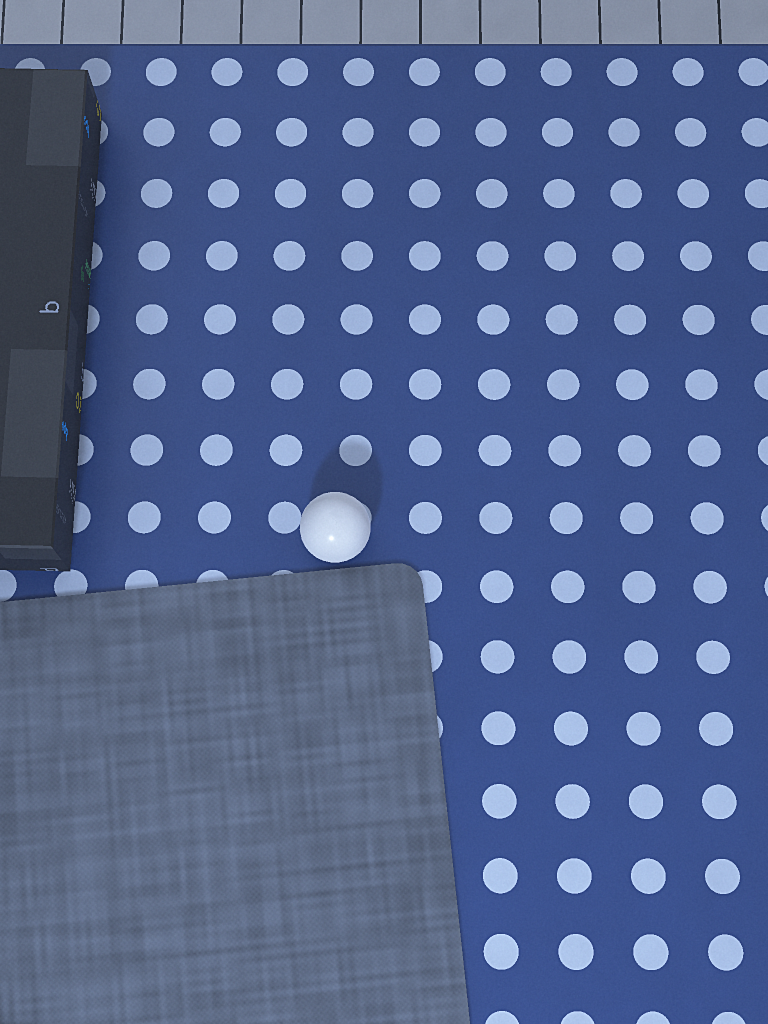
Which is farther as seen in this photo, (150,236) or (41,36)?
(41,36)

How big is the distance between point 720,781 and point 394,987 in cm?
13.3

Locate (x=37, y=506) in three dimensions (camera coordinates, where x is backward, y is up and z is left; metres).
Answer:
(-0.636, 0.002, 0.119)

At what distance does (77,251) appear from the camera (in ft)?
2.186

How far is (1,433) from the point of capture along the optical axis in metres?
0.642

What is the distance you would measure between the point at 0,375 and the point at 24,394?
0.037 feet

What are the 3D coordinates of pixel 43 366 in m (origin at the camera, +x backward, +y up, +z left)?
(-0.649, 0.051, 0.119)

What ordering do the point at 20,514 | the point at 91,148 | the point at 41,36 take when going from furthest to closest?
the point at 41,36 > the point at 91,148 > the point at 20,514

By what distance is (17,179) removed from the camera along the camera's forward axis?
66.7 cm

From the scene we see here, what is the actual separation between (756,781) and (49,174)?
0.331m

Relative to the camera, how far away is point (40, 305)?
0.655 meters

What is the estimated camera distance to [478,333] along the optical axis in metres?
0.689

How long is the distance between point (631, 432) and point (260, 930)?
22.2 cm

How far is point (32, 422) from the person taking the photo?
2.111ft

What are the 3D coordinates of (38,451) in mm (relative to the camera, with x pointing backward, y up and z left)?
(-641, 21, 119)

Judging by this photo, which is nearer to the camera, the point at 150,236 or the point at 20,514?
the point at 20,514

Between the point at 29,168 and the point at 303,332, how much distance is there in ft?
0.378

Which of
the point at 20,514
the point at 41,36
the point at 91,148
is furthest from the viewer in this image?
the point at 41,36

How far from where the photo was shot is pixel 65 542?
2.149ft

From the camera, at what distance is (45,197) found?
66.5 cm

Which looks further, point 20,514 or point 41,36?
point 41,36

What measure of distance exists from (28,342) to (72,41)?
33.79 inches

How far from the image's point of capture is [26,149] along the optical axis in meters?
0.670
